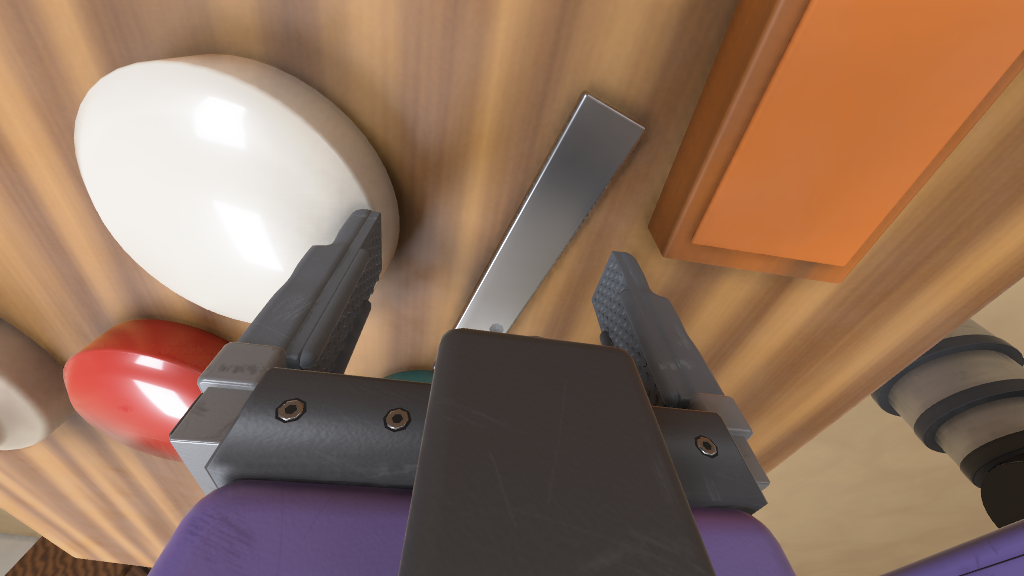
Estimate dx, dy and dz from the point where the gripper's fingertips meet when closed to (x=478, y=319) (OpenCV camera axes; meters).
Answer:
(-0.012, 0.030, 0.051)

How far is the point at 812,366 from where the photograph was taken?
227 millimetres

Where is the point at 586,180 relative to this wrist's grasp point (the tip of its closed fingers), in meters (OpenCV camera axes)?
(0.039, -0.034, 0.000)

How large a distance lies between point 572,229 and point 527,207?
24 millimetres

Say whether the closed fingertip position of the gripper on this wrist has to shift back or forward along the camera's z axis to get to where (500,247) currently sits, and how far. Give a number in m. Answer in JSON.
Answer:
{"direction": "forward", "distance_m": 0.022}

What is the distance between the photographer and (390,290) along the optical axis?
0.208 metres

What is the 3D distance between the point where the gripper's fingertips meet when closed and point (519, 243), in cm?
2.5

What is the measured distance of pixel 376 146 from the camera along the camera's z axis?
161 millimetres

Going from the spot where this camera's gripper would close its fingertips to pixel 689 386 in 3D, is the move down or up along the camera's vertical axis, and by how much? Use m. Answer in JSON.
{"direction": "down", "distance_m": 0.039}

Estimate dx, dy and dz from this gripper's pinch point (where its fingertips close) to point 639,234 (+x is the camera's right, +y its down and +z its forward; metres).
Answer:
(0.069, -0.014, 0.022)

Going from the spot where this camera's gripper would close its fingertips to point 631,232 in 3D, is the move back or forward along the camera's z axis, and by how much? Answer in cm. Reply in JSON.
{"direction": "forward", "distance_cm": 2.1}

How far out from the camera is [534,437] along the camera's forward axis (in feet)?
0.144

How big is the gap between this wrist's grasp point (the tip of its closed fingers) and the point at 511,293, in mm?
42

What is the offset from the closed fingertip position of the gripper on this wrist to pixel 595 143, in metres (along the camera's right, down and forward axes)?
(0.041, -0.046, -0.009)

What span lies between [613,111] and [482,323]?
0.126 meters

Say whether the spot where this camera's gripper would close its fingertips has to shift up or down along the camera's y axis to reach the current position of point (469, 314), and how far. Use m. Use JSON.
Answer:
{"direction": "down", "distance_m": 0.027}

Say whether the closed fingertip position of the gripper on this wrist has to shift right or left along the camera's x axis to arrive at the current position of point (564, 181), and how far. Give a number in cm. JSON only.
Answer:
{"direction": "right", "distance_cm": 2.9}

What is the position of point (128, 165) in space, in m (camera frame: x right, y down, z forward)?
(-0.138, -0.044, 0.132)

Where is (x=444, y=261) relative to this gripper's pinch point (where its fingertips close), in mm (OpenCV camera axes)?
(-29, -2, 37)

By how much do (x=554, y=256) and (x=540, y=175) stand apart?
0.041 m
